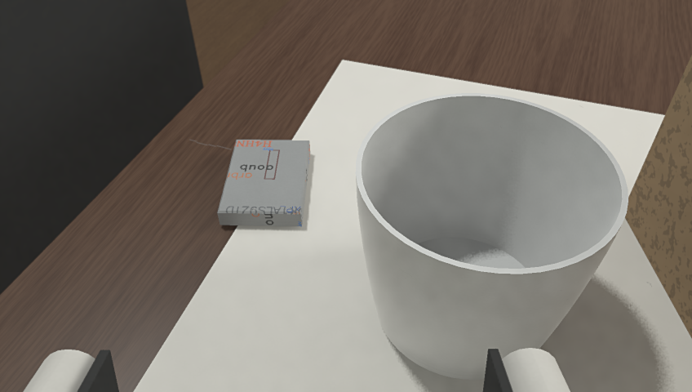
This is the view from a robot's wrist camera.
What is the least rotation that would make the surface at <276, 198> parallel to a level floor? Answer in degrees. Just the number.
0
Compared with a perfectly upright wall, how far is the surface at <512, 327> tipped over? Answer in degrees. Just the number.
6
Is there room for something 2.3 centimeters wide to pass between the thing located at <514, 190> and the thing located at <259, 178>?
yes
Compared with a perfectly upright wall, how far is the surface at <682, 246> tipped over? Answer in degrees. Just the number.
0
